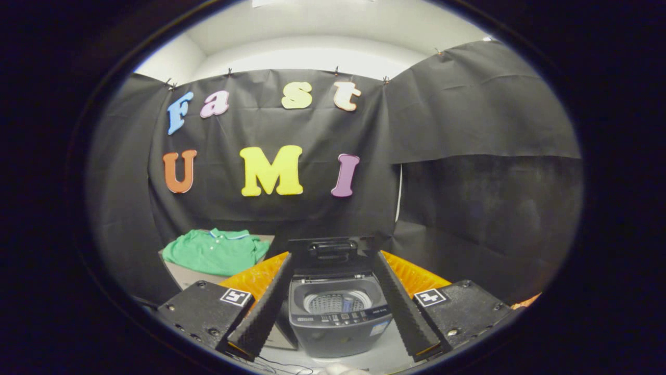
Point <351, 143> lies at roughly 1075 mm from the camera.
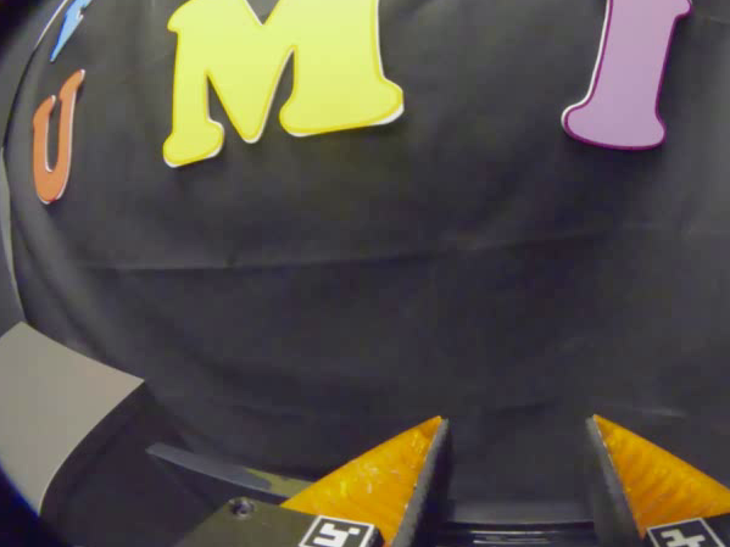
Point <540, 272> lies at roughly 434 mm from the camera.
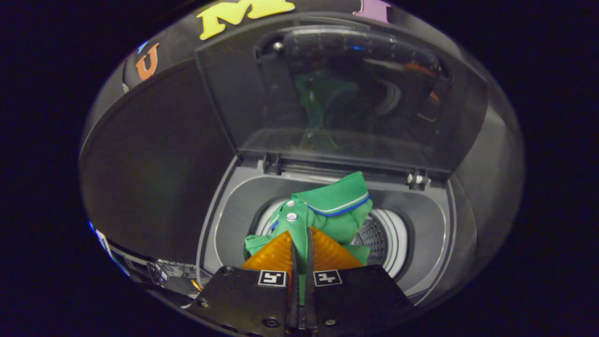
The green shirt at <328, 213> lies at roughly 149 mm from the camera.
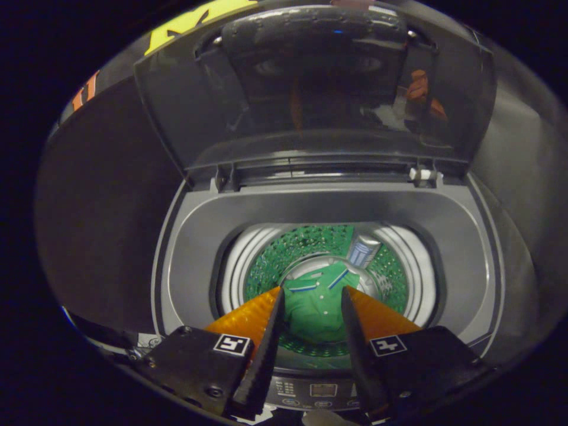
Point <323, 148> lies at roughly 193 mm from the camera.
